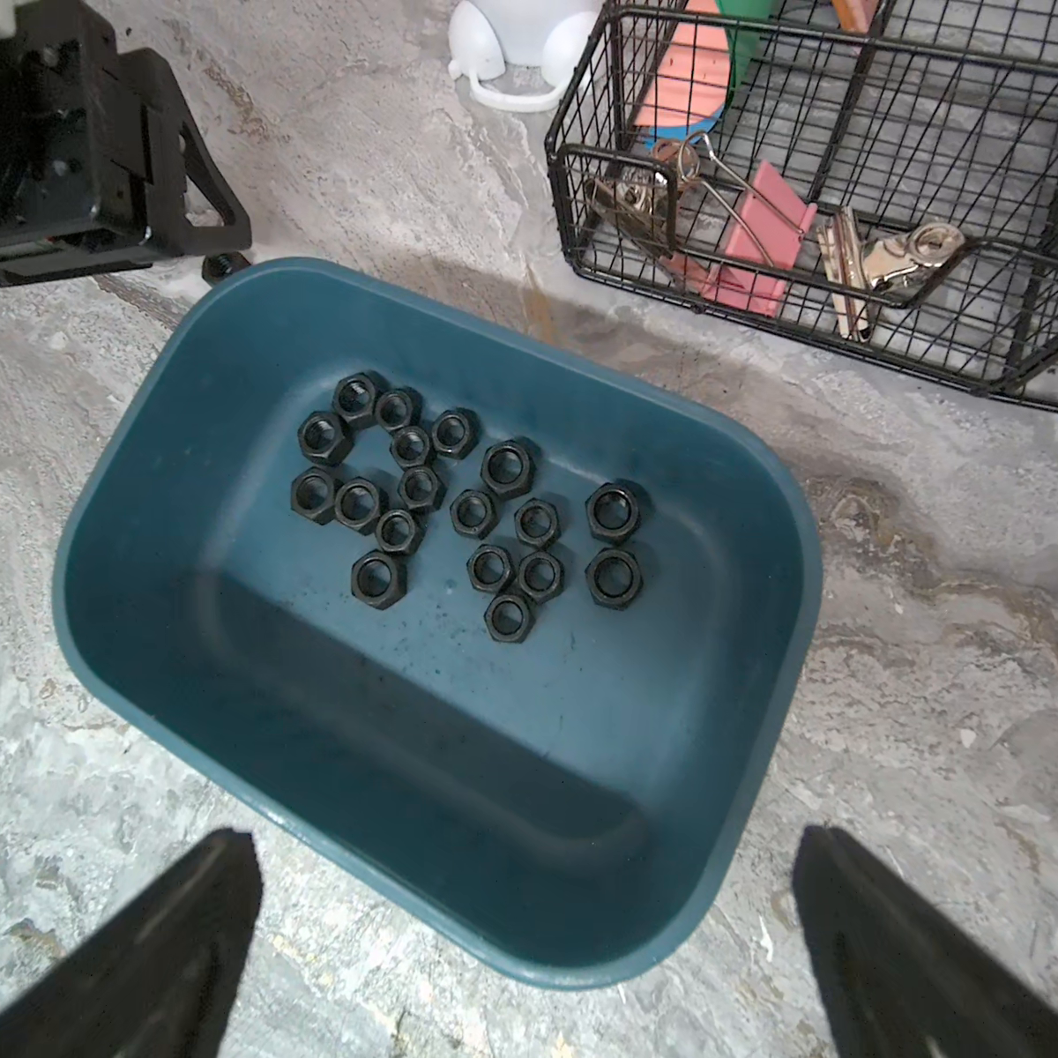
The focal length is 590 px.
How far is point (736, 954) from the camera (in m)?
0.211
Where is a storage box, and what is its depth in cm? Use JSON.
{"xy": [130, 566], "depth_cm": 23.7}
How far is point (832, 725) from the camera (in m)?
0.223
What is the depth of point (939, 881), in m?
0.207
